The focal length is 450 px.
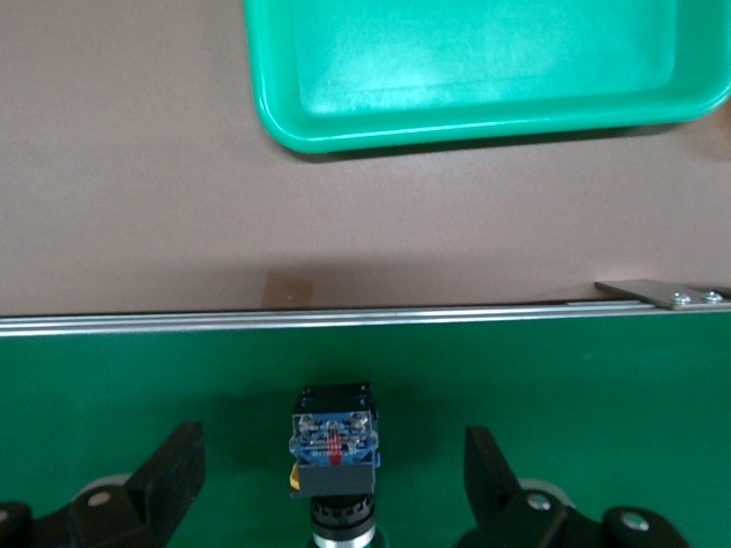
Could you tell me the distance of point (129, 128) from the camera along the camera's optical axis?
0.258 m

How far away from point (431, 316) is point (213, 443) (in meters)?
0.120

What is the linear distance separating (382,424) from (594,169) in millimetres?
188

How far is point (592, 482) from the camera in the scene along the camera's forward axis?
21.2 cm

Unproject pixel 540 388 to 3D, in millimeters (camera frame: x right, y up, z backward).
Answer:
(81, -53, -205)

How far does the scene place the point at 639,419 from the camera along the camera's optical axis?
0.680 ft

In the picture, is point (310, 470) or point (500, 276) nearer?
point (310, 470)

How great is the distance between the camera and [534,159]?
257 millimetres

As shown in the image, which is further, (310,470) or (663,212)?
(663,212)

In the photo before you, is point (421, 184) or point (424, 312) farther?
point (421, 184)

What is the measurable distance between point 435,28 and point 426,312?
16.0 cm

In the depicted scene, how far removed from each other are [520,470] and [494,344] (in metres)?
0.065

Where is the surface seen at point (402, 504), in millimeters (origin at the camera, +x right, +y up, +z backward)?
(18, -112, -214)

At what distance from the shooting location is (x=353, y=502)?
17.7 centimetres

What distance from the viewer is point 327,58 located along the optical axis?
0.250 metres

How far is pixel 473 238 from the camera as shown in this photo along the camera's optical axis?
265mm

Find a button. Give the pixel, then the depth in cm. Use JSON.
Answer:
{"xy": [333, 453], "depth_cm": 17.2}

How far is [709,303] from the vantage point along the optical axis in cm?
20.3
